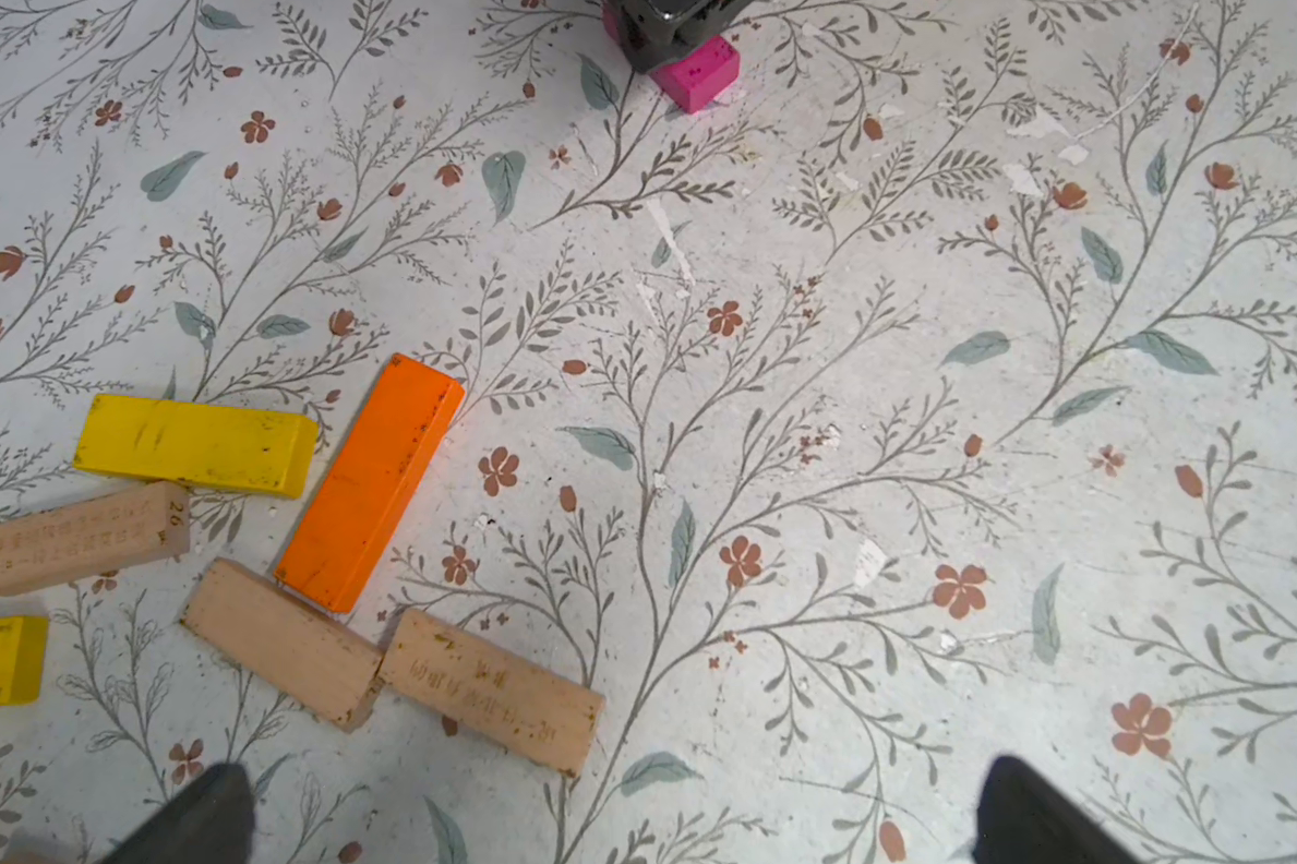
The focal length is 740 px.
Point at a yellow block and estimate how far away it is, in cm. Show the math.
Pixel: (233, 448)
Edges: (84, 429), (311, 458)
Size in the image = √((311 - 84)² + (458 - 429)²) = 229 px
Actual size ≈ 9.3 cm
Distance = focal length × actual size / size in the image = 740 × 9.3 / 229 = 30.1 cm
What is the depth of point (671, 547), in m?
0.26
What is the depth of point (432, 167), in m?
0.33
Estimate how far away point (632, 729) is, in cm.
24.7
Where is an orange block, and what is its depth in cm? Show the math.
Pixel: (386, 453)
Edges: (332, 462), (408, 503)
Size in the image = √((408 - 332)² + (503 - 462)²) = 86 px
Actual size ≈ 3.2 cm
Distance = focal length × actual size / size in the image = 740 × 3.2 / 86 = 27.5 cm
